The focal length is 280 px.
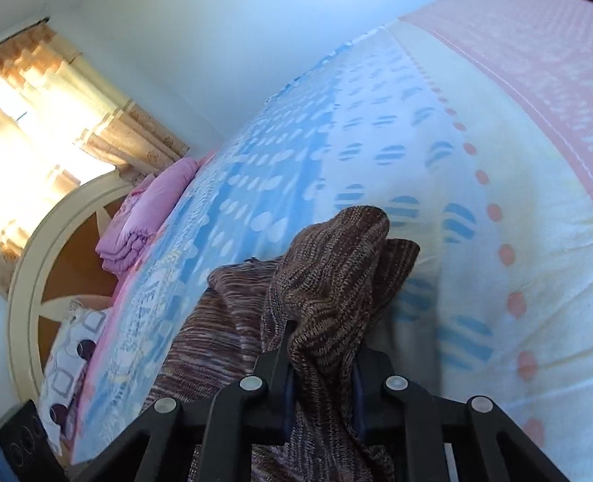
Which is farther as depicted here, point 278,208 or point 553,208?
point 278,208

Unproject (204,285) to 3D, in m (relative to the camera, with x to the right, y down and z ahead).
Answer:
(-0.134, 0.063, 0.387)

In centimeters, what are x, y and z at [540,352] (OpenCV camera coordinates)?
(10.0, 4.6, 7.7)

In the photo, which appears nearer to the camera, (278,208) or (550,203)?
(550,203)

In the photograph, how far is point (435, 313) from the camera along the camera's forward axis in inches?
5.01

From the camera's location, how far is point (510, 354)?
87mm

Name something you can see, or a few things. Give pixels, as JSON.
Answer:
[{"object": "headboard", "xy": [40, 298]}]

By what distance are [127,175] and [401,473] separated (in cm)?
169.3

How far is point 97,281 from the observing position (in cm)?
107.6

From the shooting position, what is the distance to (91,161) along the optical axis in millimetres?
1182

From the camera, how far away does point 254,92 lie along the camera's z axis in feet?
6.26

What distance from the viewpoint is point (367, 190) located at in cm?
24.0

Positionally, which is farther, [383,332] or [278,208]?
[278,208]

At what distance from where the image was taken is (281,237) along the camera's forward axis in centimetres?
30.4

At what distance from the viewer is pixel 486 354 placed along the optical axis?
9.5 centimetres

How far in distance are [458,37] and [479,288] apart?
462 millimetres

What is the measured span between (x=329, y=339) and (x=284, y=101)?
3.064ft

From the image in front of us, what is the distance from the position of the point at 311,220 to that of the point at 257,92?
199.2 centimetres
